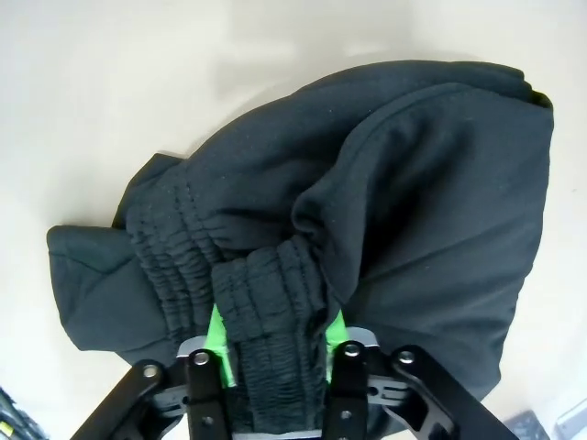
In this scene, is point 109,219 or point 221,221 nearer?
point 221,221

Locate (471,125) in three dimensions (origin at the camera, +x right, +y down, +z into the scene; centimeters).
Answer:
(7.1, -4.1, 11.8)

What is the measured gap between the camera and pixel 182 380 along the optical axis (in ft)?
0.298

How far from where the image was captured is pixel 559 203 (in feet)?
0.522

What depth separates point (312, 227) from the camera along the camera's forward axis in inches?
4.90

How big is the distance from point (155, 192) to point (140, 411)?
0.087 metres

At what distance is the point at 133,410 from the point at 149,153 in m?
0.114

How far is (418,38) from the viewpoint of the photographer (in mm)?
127

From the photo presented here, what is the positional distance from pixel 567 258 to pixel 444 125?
152 millimetres

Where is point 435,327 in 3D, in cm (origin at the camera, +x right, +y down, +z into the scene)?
(6.4, 4.6, 14.0)

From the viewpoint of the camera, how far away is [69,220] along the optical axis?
0.524 ft

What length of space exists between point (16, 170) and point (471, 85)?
24.2 cm

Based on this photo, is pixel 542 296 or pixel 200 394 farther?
pixel 542 296

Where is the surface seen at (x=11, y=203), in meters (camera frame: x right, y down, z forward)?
(-0.177, -0.015, 0.155)

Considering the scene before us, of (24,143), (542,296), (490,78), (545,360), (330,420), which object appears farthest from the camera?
(545,360)

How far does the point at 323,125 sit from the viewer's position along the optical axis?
0.411 feet

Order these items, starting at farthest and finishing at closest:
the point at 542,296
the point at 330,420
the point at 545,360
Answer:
the point at 545,360 > the point at 542,296 > the point at 330,420

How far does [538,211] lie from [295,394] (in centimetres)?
14.2

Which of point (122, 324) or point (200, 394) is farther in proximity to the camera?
point (122, 324)

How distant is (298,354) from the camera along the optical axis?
11.3cm

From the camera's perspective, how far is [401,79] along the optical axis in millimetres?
119

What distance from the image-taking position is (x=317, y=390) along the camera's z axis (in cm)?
11.1

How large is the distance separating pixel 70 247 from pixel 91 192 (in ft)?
0.103
